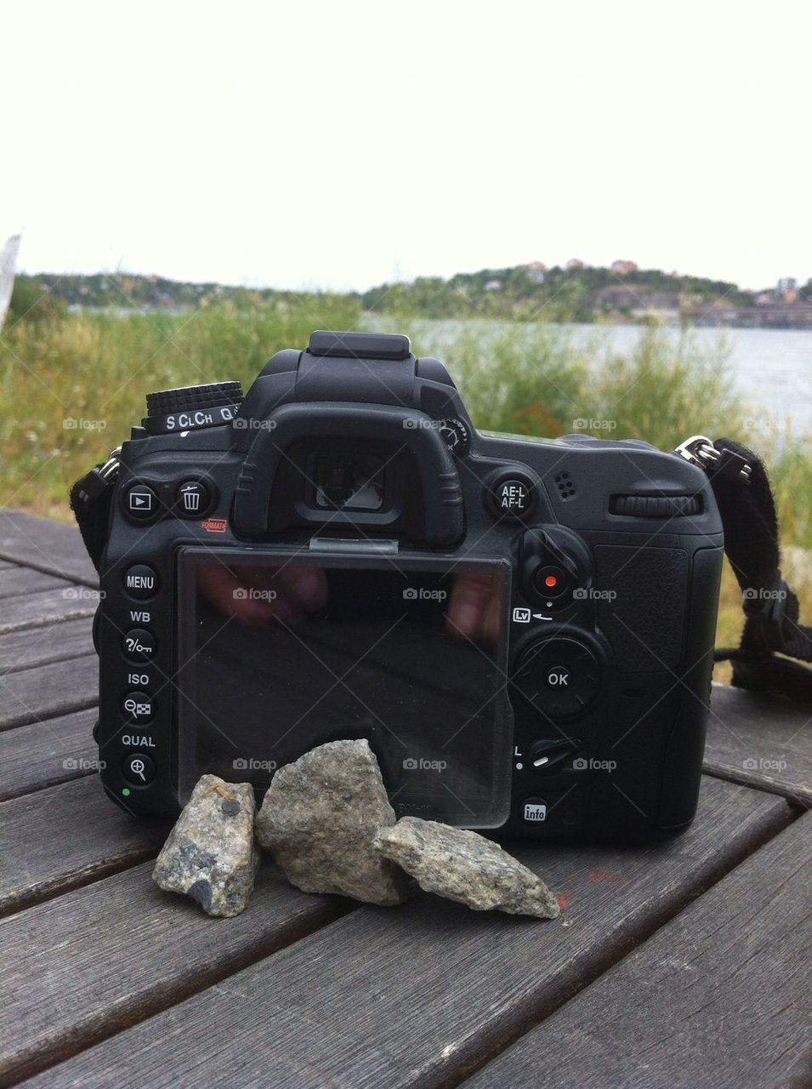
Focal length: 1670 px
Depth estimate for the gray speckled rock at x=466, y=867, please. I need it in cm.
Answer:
33.2
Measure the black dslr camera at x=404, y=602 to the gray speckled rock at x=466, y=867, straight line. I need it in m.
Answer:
0.056
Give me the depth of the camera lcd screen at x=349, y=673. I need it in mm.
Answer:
354
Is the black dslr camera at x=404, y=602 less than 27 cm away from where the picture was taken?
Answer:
No.
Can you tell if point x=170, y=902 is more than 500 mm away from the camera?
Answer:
No.
